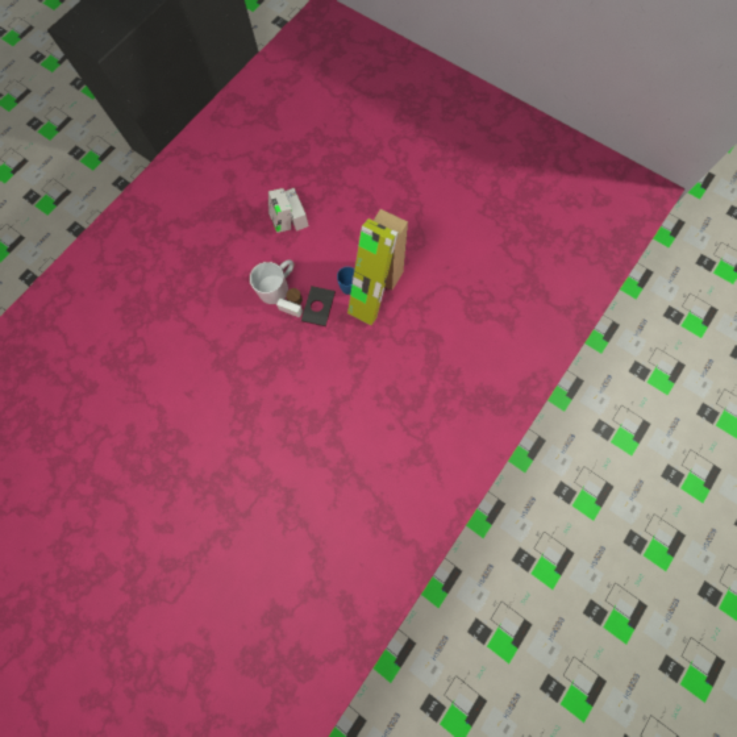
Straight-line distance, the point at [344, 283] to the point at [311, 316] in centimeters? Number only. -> 11
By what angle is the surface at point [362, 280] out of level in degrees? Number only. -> 70
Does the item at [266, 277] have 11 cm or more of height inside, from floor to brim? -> no
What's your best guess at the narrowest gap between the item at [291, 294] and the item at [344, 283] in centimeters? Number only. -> 9
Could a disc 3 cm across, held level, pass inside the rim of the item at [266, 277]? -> yes
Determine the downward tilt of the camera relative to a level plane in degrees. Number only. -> 75
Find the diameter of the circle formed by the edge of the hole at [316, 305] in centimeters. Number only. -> 3
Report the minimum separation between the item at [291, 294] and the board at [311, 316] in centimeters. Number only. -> 1
